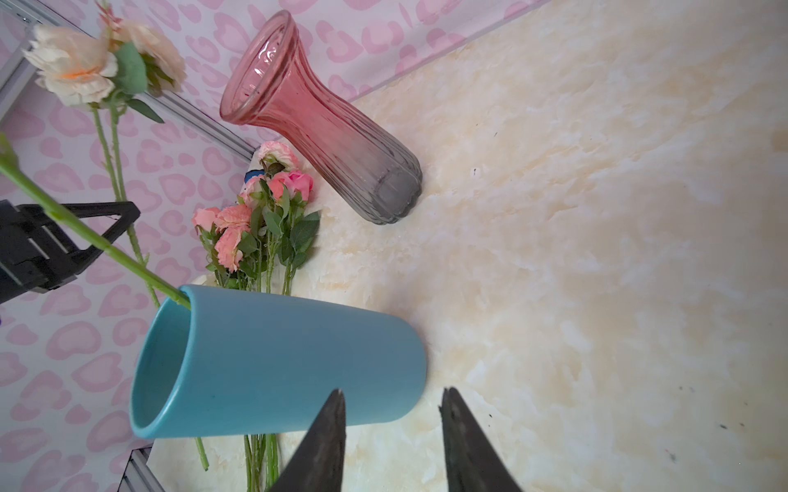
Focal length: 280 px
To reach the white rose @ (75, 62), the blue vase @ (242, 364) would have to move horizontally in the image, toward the left.
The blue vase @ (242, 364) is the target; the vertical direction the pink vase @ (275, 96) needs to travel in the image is down.
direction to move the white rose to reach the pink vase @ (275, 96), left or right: right
